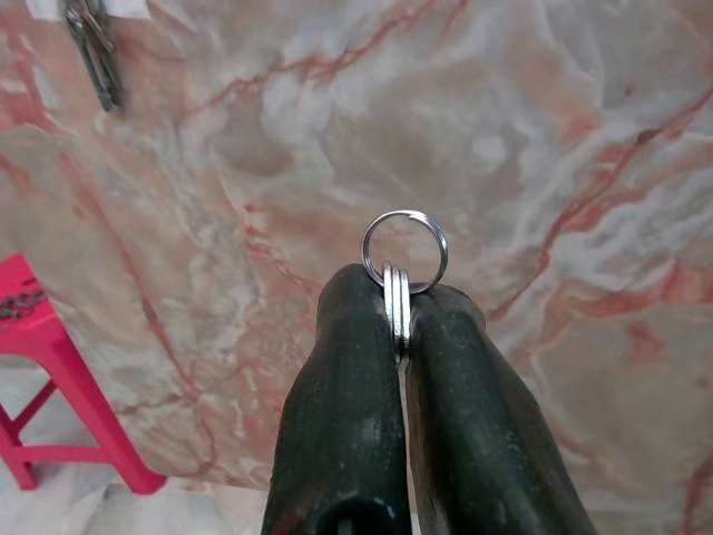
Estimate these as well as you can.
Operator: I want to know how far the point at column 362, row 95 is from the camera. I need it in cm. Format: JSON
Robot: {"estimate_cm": 31.9}
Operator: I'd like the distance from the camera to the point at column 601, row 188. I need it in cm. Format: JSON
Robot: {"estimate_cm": 31.7}
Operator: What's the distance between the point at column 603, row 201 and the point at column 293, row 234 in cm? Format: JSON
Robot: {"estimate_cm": 24.6}
